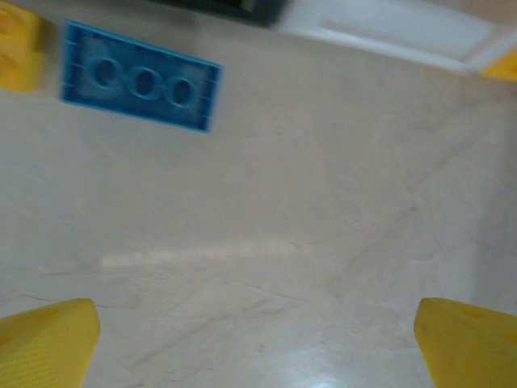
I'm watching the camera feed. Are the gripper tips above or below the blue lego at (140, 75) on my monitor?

Below.

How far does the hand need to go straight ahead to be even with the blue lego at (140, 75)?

3.1 inches.

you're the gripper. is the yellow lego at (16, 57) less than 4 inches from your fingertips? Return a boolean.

False

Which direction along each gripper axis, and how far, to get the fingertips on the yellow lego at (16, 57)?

Left by 3.7 inches, then up by 2.6 inches, then forward by 2.6 inches.

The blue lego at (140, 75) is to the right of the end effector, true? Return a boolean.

False

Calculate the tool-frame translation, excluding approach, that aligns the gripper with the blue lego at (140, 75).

Left by 2.0 inches, then up by 2.3 inches.

